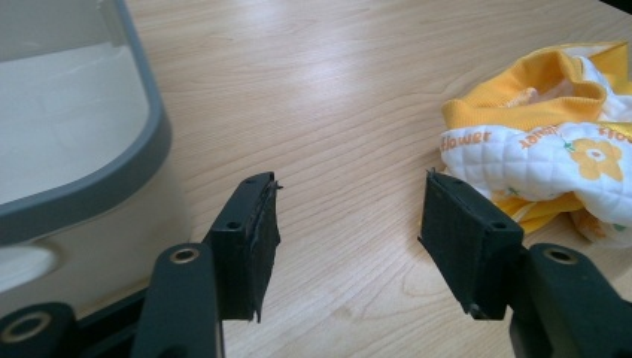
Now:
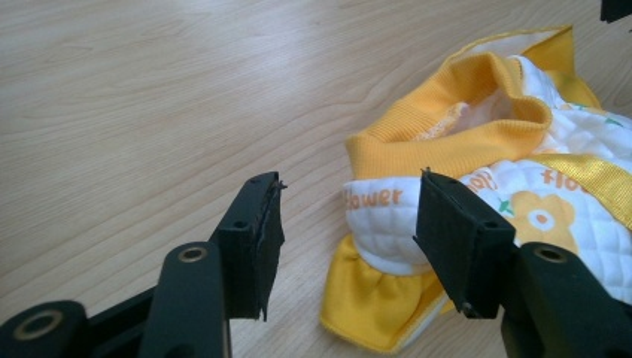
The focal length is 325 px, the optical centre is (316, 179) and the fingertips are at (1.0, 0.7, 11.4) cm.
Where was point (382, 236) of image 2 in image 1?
[473, 167]
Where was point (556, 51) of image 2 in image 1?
[612, 61]
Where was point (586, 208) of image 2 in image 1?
[629, 152]
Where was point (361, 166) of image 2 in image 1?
[456, 120]
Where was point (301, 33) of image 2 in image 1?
[390, 40]
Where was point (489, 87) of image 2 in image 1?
[554, 80]
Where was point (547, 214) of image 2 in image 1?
[600, 151]
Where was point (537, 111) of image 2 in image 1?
[594, 91]
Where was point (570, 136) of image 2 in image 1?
[620, 114]
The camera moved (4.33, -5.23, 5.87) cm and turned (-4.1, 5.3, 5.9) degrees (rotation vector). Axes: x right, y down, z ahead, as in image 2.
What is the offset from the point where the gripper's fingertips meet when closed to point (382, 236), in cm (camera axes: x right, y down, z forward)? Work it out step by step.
Match in image 1: (473, 167)
Lens distortion: small
Without the rotation = (473, 167) rotated by (4.1, -5.3, -5.9) degrees = (435, 130)
Disparity in y = 130 - 236 = -106 px
Pixels from centre = 130 - 179 = -49 px
Depth = (focal length * move down - pixels from centre * move ahead) / disparity = (325 * (-5.23) - (-49) * 5.87) / (-106) = (-1699.75 - (-287.63)) / (-106) = -1412.12 / (-106) = 13.3 cm
Right of the camera = (x - centre x) * depth / focal length = (382 - 316) * 13.3 / 325 = 2.7 cm
Down from the camera = (y - centre y) * depth / focal length = (236 - 179) * 13.3 / 325 = 2.3 cm
Offset = (right, down, depth) - fingertips = (2.7, 2.3, 13.3) - (1.0, 0.7, 11.4) = (1.7, 1.6, 1.9) cm
If I closed now, would that point be between the fingertips? no
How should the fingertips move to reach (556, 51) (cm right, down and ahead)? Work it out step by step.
Match in image 1: (612, 61)
Lens distortion: small
Without the rotation = (612, 61) rotated by (4.1, -5.3, -5.9) degrees = (555, 16)
Disparity in y = 16 - 51 = -35 px
Pixels from centre = 16 - 179 = -163 px
Depth = (focal length * move down - pixels from centre * move ahead) / disparity = (325 * (-5.23) - (-163) * 5.87) / (-35) = (-1699.75 - (-956.81)) / (-35) = -742.94 / (-35) = 21.2 cm
Right of the camera ~ 15.9 cm
Down from the camera ~ -8.4 cm
Offset = (right, down, depth) - fingertips = (15.9, -8.4, 21.2) - (1.0, 0.7, 11.4) = (14.9, -9.1, 9.8) cm
If I closed now, would that point be between the fingertips? no
